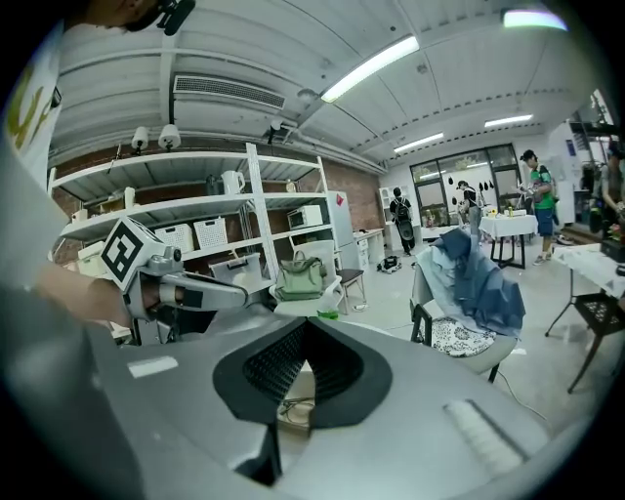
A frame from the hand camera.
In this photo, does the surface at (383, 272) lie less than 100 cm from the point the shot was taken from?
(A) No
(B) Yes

A

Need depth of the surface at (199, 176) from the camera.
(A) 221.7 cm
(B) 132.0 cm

B

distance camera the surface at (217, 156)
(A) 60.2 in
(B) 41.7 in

B

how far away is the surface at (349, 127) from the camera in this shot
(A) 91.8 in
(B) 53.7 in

A

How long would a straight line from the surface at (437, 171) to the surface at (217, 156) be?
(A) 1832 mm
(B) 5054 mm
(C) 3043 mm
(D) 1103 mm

B

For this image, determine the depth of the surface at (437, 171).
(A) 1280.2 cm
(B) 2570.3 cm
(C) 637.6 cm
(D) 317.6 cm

D

